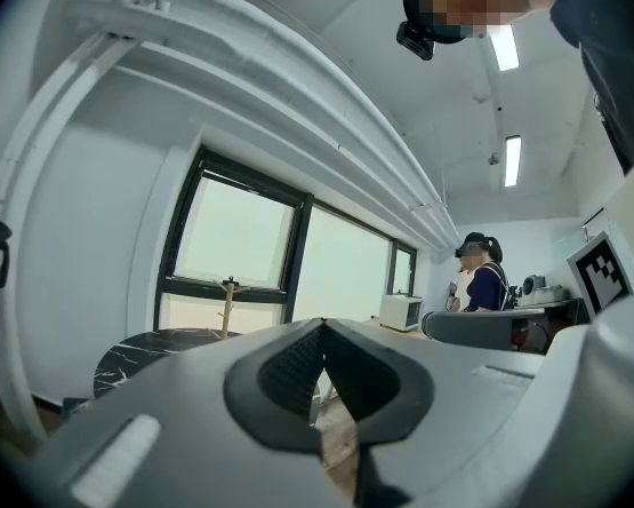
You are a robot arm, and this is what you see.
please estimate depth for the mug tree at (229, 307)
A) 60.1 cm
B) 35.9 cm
A)
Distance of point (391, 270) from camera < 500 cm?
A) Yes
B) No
A)
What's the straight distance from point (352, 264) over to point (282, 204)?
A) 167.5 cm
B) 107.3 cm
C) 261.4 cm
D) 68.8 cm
B)
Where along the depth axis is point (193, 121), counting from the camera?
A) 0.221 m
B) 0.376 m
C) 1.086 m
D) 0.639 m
D)
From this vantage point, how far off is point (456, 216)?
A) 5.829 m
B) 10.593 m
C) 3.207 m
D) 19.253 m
C)
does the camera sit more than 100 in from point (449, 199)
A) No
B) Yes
B)
